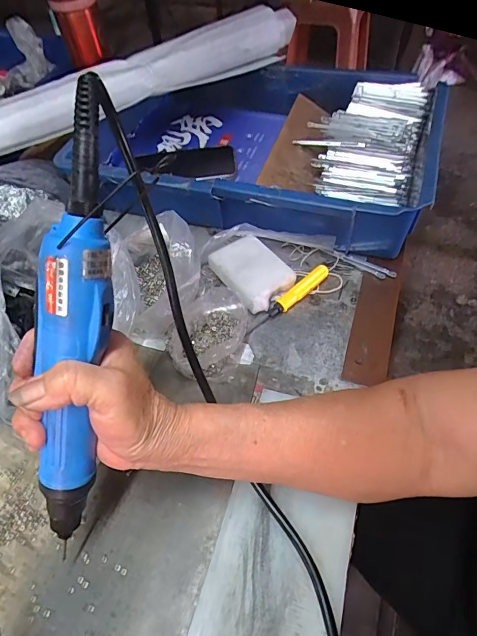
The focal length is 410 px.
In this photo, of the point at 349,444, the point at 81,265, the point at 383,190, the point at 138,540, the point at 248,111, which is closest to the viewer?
the point at 81,265

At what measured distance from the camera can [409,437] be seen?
0.886 feet

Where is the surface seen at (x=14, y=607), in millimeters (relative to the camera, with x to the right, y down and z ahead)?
(-160, 207, 290)

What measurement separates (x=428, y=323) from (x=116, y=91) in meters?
0.920

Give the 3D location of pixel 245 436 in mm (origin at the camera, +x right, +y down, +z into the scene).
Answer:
(5, 77, 262)

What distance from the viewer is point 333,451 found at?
0.872ft

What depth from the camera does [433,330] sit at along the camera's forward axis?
1069 mm

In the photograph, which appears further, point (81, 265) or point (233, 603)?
point (233, 603)

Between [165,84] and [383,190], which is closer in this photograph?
[383,190]

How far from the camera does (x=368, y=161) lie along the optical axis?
46.9 cm

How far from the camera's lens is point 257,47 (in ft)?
1.666

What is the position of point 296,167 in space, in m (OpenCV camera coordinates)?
(0.071, -0.184, 0.498)

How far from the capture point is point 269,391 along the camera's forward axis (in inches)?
14.25

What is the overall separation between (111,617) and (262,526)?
12.0 centimetres

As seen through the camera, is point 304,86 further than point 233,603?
Yes

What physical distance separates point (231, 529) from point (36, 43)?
680 mm

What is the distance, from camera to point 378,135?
478 millimetres

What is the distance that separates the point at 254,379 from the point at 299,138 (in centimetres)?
32.0

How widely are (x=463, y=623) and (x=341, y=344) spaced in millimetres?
256

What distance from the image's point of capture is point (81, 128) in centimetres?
19.9

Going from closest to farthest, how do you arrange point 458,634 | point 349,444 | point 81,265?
1. point 81,265
2. point 349,444
3. point 458,634

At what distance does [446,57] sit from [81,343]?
4.918 ft

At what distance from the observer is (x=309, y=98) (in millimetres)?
555
